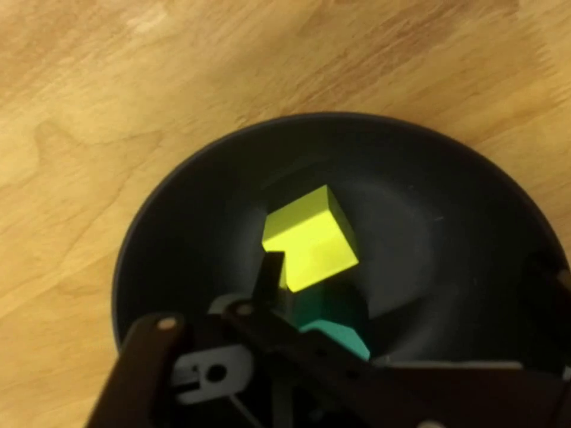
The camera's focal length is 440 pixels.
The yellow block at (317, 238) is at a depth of 19 cm.
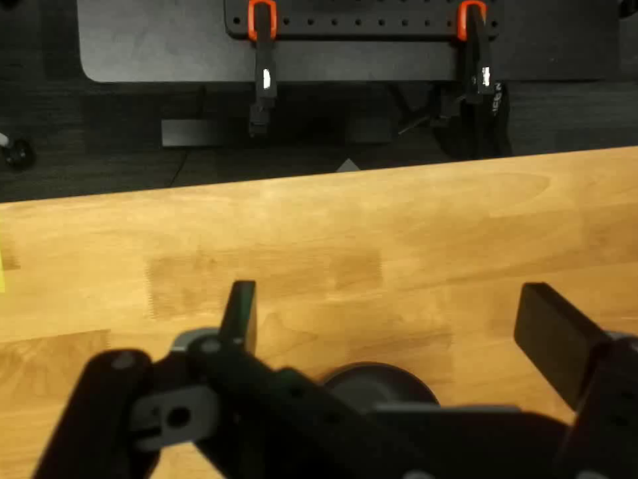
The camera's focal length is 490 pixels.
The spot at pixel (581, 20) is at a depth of 61 cm.
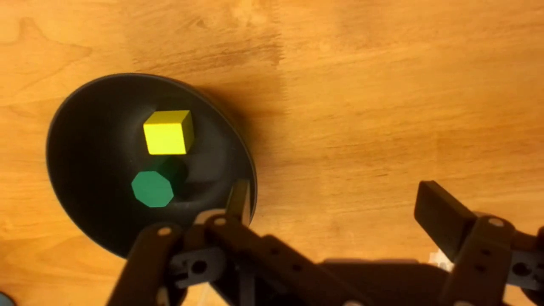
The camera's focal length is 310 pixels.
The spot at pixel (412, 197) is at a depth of 31 cm.
